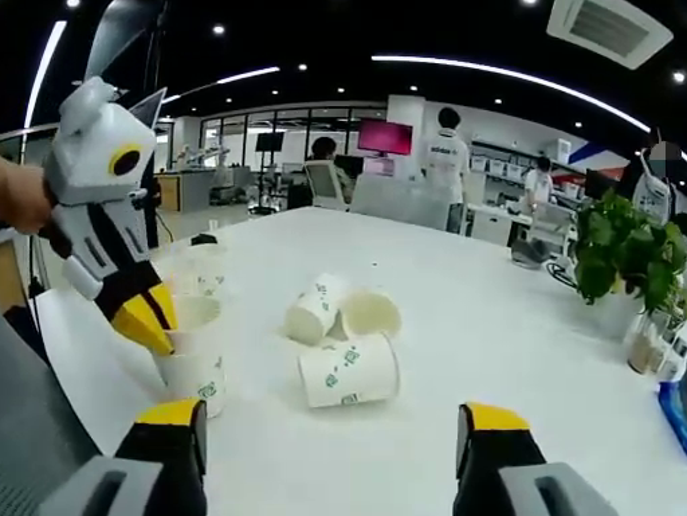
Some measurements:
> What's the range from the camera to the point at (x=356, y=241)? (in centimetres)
about 83.7 centimetres
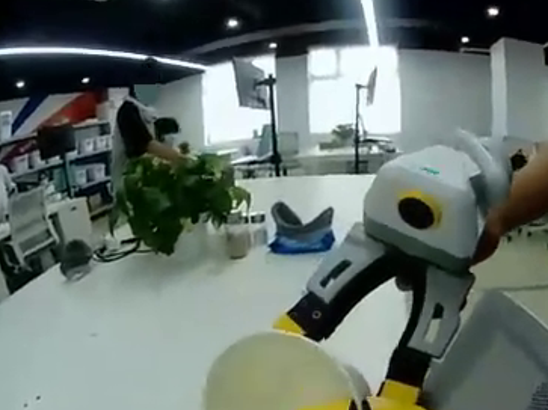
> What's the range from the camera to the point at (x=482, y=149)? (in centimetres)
about 15.8 centimetres
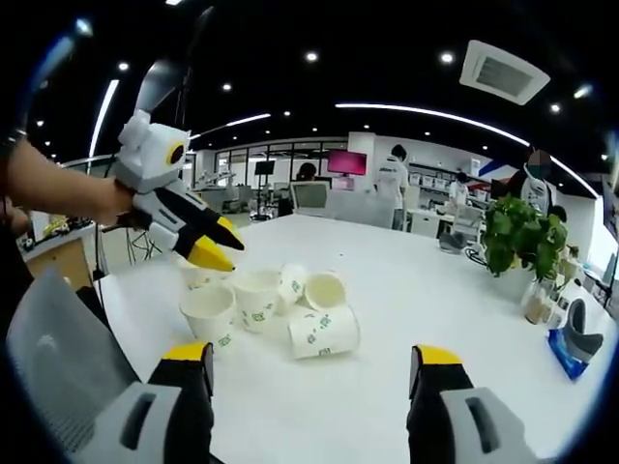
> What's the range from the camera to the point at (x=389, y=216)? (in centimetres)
about 114.8 centimetres
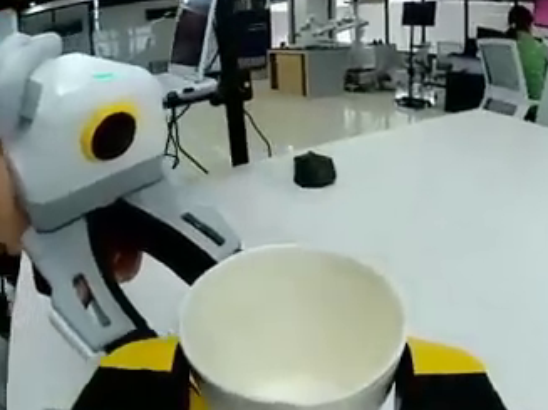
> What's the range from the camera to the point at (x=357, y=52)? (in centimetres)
about 486.2 centimetres
